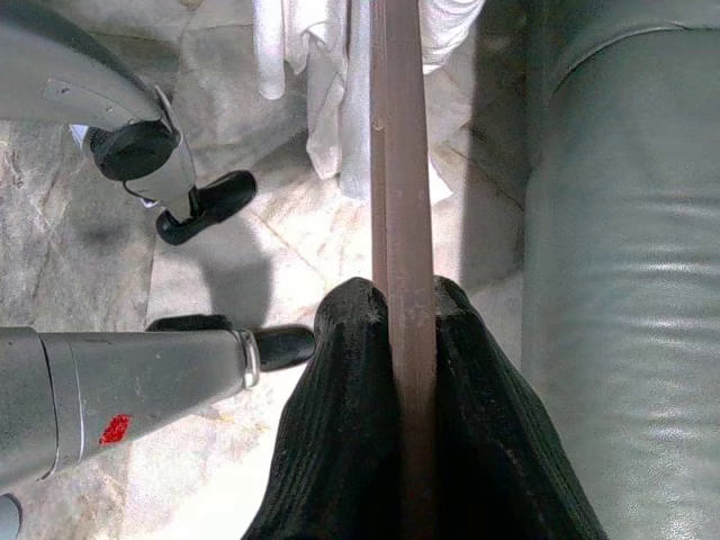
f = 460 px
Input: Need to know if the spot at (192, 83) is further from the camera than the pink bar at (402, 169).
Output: yes
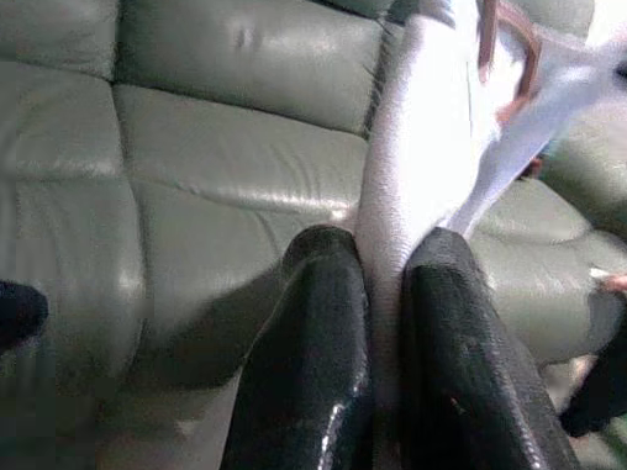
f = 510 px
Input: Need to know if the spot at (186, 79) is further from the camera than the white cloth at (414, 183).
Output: yes
